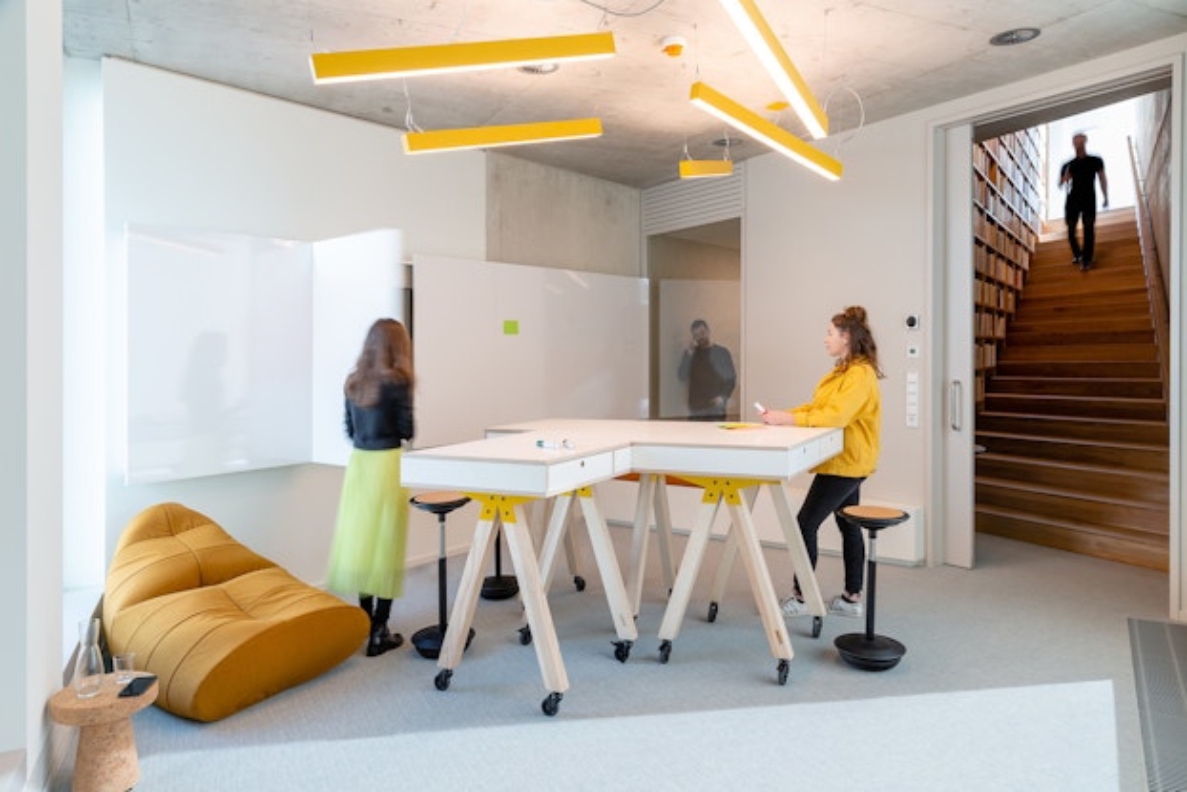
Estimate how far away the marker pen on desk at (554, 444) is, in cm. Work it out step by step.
Endpoints: (535, 445), (573, 444)
Real span ≈ 16.1 cm
Apparent span = √((573 − 535)² + (445 − 444)²) = 38 px
Focal length ≈ 750 px
Distance = focal length × real span ÷ apparent span = 750 × 16.1 ÷ 38 = 317.8 cm
